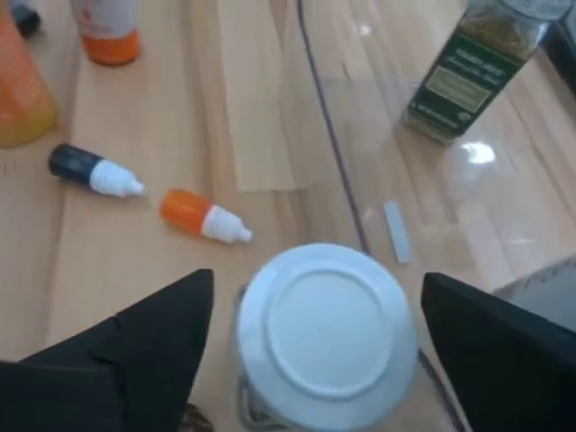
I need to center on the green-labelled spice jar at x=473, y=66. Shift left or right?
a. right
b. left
a.
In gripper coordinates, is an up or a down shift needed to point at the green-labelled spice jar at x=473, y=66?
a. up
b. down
a.
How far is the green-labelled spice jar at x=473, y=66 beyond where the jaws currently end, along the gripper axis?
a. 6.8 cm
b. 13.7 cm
b.
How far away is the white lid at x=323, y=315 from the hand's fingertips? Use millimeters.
16 mm
